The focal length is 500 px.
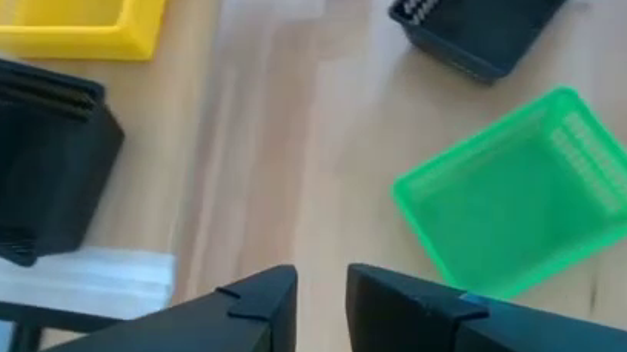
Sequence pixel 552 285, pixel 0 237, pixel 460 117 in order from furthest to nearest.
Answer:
pixel 460 117 > pixel 552 285 > pixel 0 237

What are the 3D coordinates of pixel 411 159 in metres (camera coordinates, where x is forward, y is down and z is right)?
(0.457, -0.014, 0.086)

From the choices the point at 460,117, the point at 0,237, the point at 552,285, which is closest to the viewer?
the point at 0,237

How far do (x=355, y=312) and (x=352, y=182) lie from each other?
36.6cm

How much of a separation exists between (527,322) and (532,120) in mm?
385

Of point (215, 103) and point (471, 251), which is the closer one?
point (471, 251)

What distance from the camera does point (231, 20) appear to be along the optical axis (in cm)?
53.5

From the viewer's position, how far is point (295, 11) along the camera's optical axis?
1.719 ft

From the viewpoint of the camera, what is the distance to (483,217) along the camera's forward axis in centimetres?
43.0

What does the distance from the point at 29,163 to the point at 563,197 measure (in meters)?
0.418

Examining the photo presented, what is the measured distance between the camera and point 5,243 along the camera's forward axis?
280mm

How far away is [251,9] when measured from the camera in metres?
0.534

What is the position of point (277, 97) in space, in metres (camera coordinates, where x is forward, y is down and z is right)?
(0.498, -0.077, -0.037)

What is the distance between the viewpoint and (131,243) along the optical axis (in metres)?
0.318

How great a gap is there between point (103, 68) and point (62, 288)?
0.518 ft

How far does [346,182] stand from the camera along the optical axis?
460 millimetres

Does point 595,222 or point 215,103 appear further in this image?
point 215,103

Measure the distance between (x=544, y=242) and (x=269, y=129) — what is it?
26.1 centimetres

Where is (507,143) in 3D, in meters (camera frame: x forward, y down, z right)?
(0.429, -0.026, 0.161)

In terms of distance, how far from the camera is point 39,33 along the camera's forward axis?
30.9 centimetres

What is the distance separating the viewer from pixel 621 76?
44.7cm

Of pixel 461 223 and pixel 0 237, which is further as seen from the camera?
pixel 461 223
